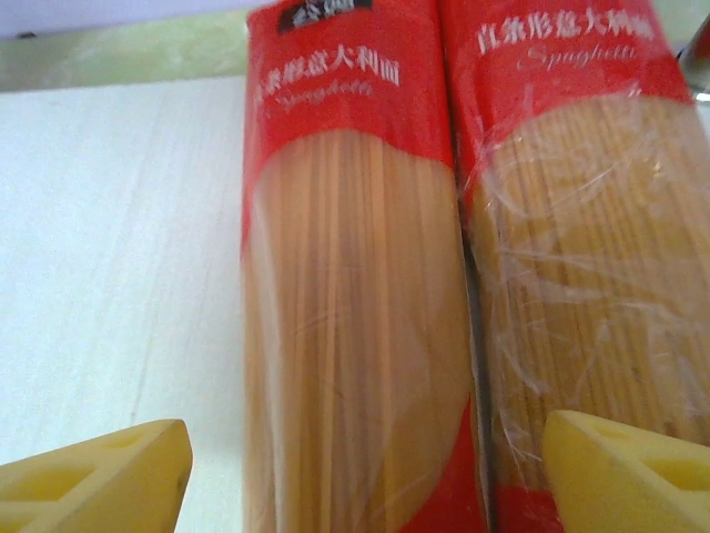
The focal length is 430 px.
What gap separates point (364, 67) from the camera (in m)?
0.153

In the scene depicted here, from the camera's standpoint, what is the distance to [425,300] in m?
0.119

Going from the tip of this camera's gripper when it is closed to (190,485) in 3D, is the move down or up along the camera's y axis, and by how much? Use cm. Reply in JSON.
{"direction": "down", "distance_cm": 3.4}

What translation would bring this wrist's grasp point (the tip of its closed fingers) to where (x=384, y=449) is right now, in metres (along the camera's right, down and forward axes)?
(0.004, 0.006, 0.008)

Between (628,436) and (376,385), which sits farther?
(376,385)

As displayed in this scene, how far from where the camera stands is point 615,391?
4.04 inches

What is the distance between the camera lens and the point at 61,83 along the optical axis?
0.323 meters

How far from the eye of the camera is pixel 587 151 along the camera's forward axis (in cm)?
12.9

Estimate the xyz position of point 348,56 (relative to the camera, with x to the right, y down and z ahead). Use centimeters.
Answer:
(-0.3, -7.6, 15.6)

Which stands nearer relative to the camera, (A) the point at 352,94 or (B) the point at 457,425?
(B) the point at 457,425

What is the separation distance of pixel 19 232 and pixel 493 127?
0.202m

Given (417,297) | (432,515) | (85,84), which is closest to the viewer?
(432,515)

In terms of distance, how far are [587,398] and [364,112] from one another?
0.107 metres

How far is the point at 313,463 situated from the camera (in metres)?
0.100

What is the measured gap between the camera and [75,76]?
1.061 feet

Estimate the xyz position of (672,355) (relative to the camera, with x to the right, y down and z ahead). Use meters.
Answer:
(0.075, 0.021, 0.102)

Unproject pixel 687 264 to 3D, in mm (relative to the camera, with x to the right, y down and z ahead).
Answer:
(86, -1, 111)

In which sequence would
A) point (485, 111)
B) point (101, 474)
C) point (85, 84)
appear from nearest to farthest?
point (101, 474) → point (485, 111) → point (85, 84)

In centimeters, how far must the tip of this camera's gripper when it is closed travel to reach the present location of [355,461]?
1.1

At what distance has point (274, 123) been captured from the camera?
5.95 inches

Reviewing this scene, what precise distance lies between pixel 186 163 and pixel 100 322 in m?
0.075

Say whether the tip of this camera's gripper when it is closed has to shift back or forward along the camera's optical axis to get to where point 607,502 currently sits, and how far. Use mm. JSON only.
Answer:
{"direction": "back", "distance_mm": 22}

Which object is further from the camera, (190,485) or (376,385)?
(190,485)

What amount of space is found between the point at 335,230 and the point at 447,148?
0.051m

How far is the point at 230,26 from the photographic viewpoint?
32.0 centimetres

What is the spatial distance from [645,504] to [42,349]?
192 millimetres
